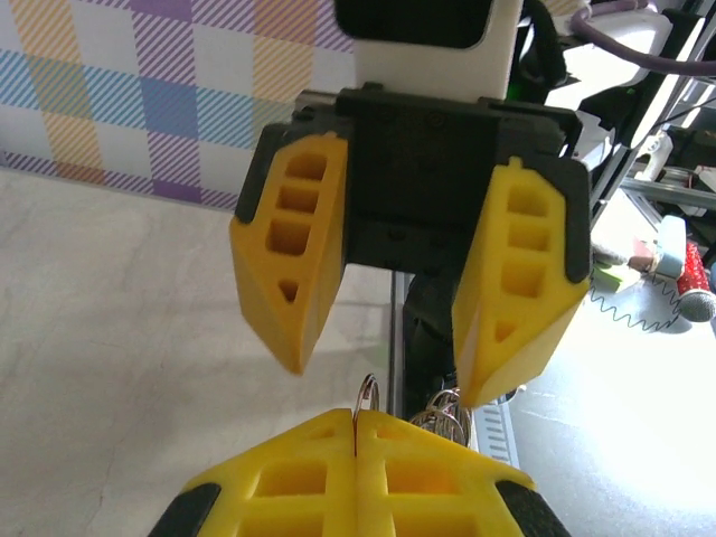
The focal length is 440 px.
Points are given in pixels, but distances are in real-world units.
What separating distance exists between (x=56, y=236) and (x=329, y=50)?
461 millimetres

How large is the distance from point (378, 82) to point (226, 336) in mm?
423

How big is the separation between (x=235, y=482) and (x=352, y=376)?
0.443 meters

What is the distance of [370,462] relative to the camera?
6.9cm

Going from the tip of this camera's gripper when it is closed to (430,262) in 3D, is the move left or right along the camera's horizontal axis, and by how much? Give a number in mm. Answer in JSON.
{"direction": "right", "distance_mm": 29}

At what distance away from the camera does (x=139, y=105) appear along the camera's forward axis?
0.701 meters

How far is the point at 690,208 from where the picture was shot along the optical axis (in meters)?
1.071

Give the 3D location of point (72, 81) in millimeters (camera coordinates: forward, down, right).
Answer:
(687, -299, -442)

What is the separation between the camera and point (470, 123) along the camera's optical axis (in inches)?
5.26

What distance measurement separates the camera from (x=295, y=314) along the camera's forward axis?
98mm

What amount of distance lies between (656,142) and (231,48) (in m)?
0.966

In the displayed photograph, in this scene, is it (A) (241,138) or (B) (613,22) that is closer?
(B) (613,22)

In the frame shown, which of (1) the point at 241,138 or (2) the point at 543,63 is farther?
(1) the point at 241,138

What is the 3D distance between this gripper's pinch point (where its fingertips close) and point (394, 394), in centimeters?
41.2

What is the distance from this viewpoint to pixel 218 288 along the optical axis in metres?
0.574

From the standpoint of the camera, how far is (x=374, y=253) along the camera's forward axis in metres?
0.168

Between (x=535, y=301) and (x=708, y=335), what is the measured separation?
754mm

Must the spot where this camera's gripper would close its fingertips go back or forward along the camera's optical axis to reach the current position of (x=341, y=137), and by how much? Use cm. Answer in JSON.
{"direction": "forward", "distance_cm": 3.5}

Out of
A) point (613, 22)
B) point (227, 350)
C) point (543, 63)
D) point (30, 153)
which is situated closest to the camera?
point (543, 63)

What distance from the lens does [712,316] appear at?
0.656 m

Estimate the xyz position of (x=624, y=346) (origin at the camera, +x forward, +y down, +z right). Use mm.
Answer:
(608, 107, 381)

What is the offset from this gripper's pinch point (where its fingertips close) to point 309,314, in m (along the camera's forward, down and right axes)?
(0.009, -0.025, -0.011)

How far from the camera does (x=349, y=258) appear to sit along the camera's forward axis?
17.2 centimetres

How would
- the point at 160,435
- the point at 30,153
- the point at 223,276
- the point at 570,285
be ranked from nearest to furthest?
the point at 570,285, the point at 160,435, the point at 223,276, the point at 30,153

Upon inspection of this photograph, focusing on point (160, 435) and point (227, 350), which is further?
point (227, 350)

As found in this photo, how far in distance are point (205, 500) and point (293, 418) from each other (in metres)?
0.404

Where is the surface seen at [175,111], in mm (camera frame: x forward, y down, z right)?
(702, -255, -284)
